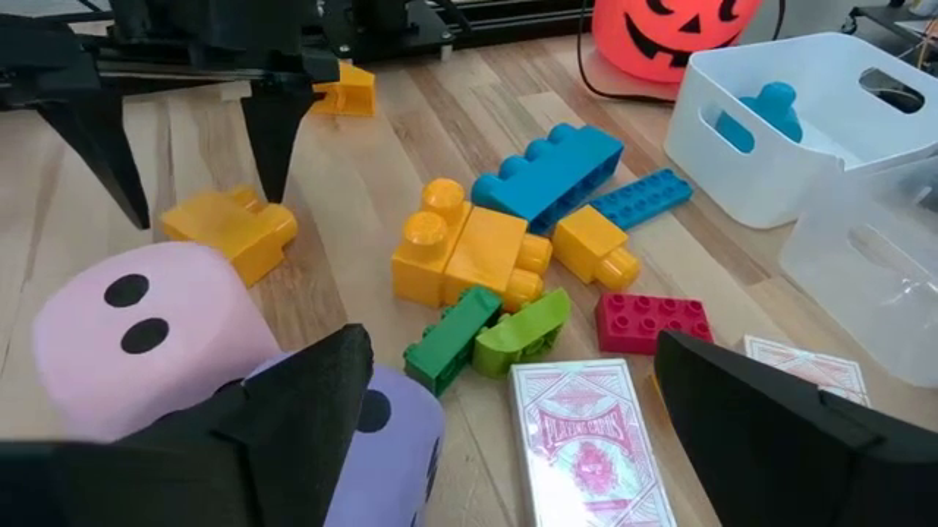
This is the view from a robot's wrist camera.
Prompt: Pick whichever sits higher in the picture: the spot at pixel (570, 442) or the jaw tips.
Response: The jaw tips are higher in the picture.

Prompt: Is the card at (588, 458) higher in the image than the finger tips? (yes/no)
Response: No.

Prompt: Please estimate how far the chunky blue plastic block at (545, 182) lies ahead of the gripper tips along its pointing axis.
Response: Around 24.8 centimetres to go.

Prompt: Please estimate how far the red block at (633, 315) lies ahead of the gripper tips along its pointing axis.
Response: Around 16.6 centimetres to go.

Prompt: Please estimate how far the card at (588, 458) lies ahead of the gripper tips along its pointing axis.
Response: Around 9.0 centimetres to go.

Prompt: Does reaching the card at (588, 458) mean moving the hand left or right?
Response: The card at (588, 458)? right.

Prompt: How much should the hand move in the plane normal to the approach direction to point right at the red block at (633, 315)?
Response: The gripper should go 8.9 centimetres right and 7.4 centimetres down.

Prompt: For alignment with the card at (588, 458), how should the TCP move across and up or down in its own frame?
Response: To center the card at (588, 458) on the tool axis, the gripper moves 4.8 centimetres right and 11.5 centimetres down.

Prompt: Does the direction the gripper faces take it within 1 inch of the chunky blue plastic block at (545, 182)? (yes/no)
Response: no

